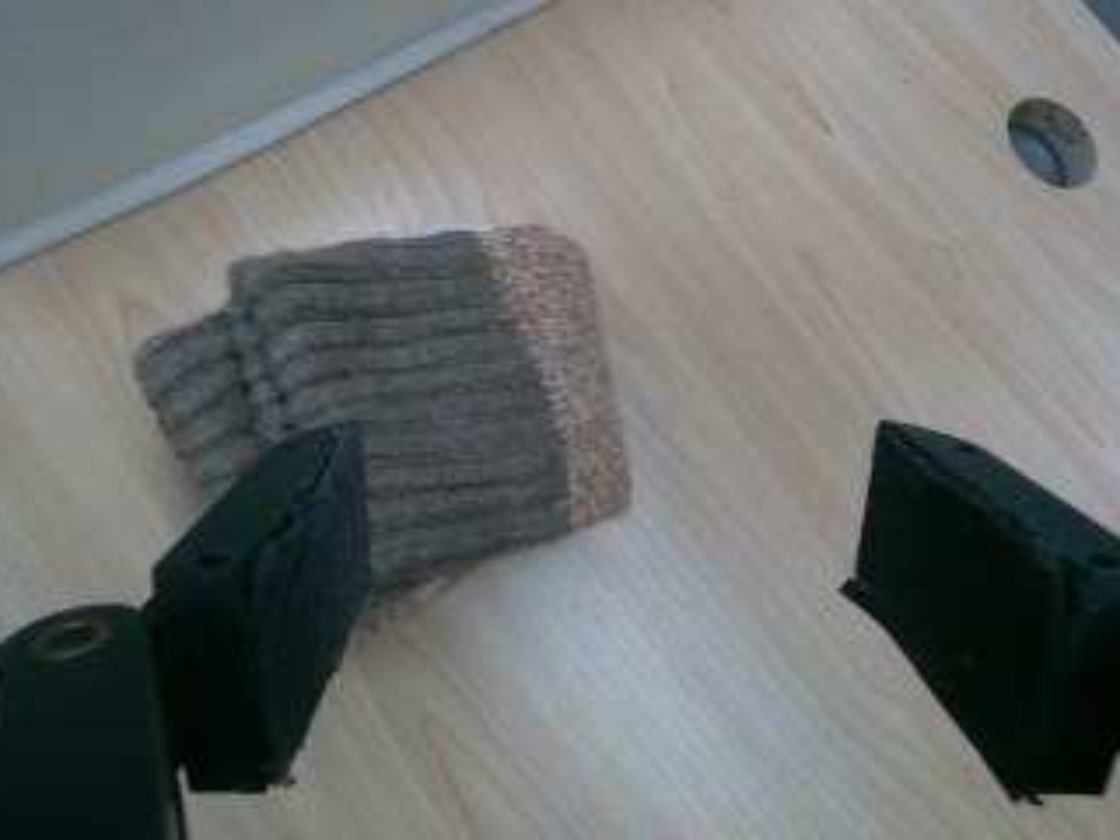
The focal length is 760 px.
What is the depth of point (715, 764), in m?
0.25
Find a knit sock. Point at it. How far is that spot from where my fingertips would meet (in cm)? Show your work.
Where the fingertips would meet: pixel (611, 463), depth ≈ 11.2 cm
Knit sock: pixel (421, 337), depth ≈ 19.3 cm
Ahead = object depth − fingertip depth = 19.3 − 11.2 = 8.1 cm
Right of the fingertips ≈ -4.2 cm
Down from the fingertips ≈ -2.7 cm
Straight-line distance = √(ahead² + right² + down²) = √(8.1² + (-4.2)² + (-2.7)²) = 9.5 cm
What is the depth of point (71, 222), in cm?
24.8
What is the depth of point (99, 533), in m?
0.23
